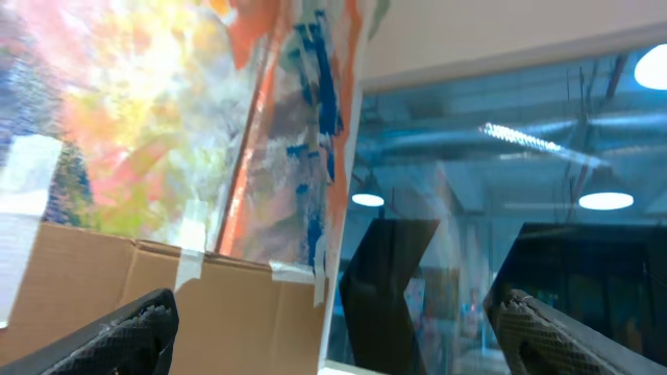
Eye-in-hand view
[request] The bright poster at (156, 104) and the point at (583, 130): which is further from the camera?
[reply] The point at (583, 130).
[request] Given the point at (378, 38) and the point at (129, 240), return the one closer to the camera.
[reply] The point at (129, 240).
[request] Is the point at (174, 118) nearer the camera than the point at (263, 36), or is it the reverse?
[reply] The point at (174, 118).
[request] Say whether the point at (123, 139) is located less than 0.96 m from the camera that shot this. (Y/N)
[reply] Y.
